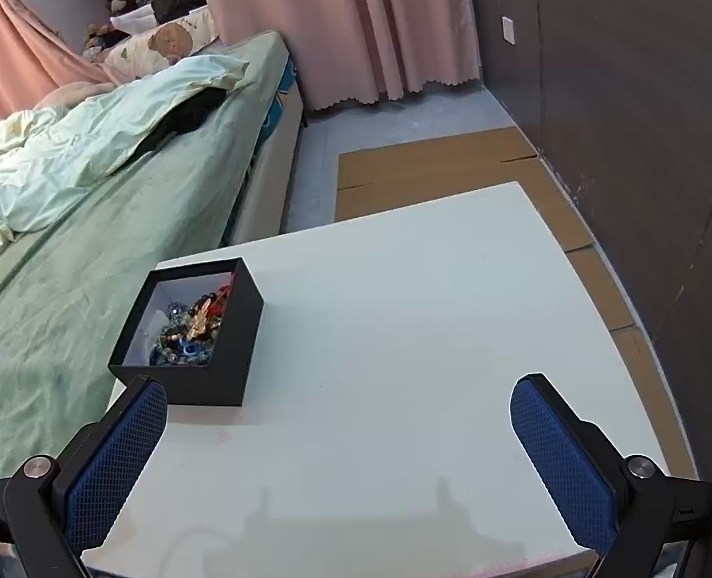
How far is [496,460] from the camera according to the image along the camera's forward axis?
0.241 m

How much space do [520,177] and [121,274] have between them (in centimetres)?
108.7

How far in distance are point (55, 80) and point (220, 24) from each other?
93.6 centimetres

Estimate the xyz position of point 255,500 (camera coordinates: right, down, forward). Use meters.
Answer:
(-0.068, 0.149, 0.256)

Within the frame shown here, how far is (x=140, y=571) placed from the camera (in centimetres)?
21.8

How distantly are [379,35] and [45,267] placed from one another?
4.655 feet

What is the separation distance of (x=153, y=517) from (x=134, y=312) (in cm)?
18.2

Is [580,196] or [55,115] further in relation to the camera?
[55,115]

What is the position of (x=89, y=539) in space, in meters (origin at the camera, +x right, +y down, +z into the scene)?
(-0.052, 0.052, 0.059)

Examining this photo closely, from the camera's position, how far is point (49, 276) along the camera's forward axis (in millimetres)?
522

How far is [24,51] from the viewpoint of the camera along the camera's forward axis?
50.74 inches

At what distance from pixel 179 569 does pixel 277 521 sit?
8.4cm

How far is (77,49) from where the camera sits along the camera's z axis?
156.3 centimetres

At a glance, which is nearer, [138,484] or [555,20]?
[138,484]

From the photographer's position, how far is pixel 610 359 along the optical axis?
25.9 cm

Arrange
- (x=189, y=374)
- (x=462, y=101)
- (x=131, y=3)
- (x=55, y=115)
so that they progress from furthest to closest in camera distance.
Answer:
(x=131, y=3)
(x=462, y=101)
(x=55, y=115)
(x=189, y=374)

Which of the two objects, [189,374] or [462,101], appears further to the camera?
[462,101]

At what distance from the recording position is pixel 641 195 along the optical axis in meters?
0.651

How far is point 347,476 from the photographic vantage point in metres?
0.258

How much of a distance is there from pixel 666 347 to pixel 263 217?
0.911 meters

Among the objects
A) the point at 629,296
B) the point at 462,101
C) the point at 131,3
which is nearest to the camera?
the point at 629,296

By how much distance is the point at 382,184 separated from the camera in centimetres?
126.5

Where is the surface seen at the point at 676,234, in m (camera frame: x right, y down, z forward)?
(0.557, -0.081, 0.550)
